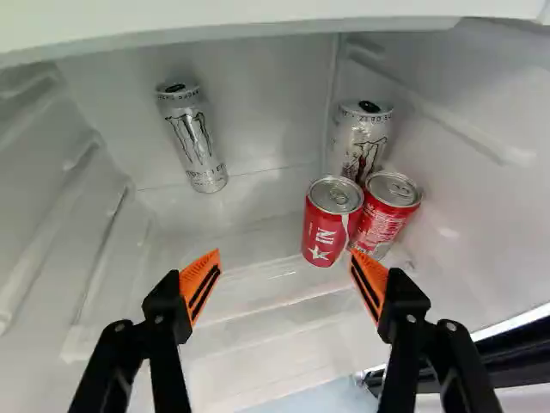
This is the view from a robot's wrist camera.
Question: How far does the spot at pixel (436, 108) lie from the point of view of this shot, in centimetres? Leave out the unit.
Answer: 18.2

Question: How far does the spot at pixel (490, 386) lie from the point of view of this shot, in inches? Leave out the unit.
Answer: 3.1

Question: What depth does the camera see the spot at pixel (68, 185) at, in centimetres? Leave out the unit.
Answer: 23.9

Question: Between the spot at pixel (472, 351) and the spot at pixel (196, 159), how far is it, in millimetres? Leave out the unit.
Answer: 328

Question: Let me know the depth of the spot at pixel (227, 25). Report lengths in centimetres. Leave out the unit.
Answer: 6.6

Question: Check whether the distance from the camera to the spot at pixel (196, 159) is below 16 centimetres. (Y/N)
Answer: N.

